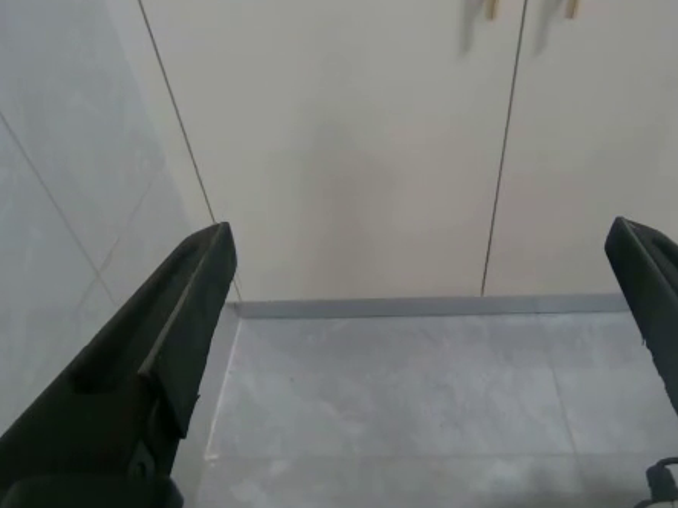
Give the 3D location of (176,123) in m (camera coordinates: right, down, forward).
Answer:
(-0.192, -0.157, 0.624)

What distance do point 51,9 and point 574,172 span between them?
595mm

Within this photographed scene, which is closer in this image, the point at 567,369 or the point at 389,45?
the point at 389,45

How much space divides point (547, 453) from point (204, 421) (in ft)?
1.71

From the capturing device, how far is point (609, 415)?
0.75m

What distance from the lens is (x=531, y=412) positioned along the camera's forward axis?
0.77 meters

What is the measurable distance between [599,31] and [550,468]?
586mm

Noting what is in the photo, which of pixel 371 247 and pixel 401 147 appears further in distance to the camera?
pixel 371 247

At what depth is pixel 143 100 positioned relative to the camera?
60.2 centimetres

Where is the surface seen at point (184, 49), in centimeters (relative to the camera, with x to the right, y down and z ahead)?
(-16.6, -22.1, 56.3)

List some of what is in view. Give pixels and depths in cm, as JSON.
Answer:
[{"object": "double cabinet doors", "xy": [513, 132], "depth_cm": 60.5}]

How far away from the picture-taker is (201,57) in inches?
22.30

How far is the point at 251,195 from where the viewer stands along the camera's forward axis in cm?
69.3

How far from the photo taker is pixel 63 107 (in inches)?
18.48

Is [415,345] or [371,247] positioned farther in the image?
[415,345]

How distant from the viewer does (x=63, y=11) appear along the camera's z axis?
0.47 metres

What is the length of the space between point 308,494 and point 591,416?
17.74 inches

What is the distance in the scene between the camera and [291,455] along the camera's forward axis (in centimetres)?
76.1
